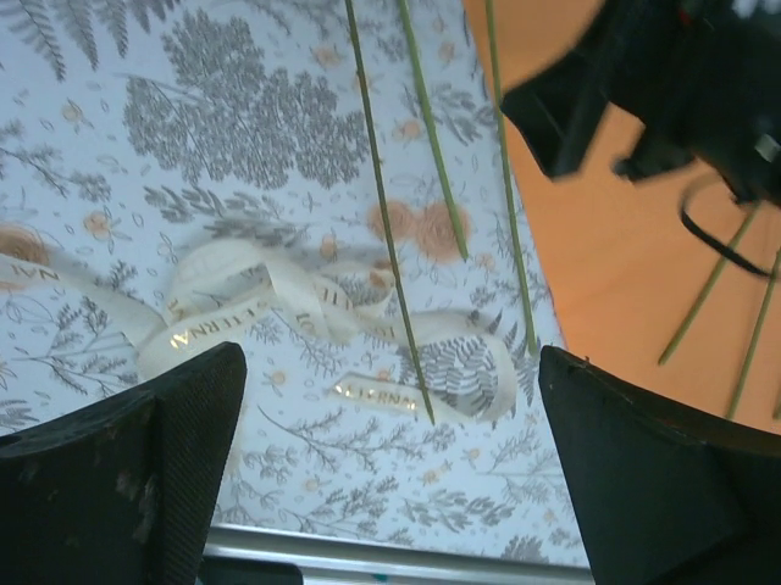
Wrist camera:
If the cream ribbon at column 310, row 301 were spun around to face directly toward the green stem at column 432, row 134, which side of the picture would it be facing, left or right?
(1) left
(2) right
(2) right
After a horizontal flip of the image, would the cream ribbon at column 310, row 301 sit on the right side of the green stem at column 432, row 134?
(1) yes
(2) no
(1) yes
